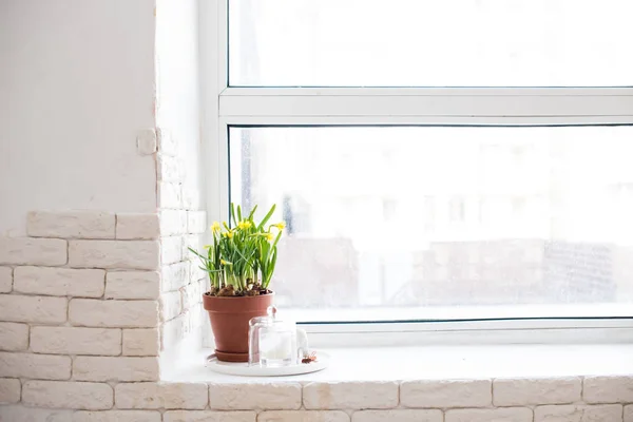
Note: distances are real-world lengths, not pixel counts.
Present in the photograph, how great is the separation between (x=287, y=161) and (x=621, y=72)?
103cm

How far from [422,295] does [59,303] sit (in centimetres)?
101

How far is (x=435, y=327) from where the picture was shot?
2.17 m

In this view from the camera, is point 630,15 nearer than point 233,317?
No

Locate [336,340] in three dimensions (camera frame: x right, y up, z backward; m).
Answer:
(0.06, -0.37, -2.15)

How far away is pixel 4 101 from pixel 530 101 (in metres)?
1.41

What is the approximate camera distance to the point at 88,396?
1.72 metres

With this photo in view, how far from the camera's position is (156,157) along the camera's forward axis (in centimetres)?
174

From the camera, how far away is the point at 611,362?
1.93 metres

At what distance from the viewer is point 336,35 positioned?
7.27ft

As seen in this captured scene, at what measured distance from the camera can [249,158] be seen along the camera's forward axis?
7.20ft

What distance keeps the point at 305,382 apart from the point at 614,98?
1.24 metres

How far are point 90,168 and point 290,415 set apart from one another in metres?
0.73

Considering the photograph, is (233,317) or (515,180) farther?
(515,180)

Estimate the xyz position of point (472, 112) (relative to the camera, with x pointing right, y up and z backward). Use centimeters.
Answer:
(45, 28, -219)

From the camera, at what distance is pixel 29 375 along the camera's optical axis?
5.66ft

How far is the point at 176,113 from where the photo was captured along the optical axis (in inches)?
75.1

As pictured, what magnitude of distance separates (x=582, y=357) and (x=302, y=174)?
916 millimetres

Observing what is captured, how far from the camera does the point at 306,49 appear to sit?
2213 mm

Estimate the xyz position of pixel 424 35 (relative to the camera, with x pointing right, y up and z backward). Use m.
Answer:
(0.32, 0.52, -2.22)

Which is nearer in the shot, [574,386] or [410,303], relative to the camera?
[574,386]
